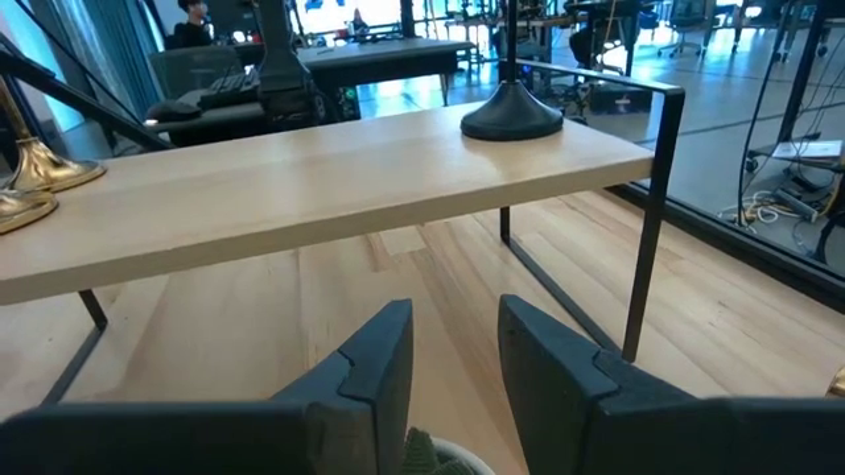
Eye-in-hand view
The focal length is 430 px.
**whats the distance gripper tips -> the brass holder at column 24, row 205
Measure in cm. Round it. Just the number.**
26

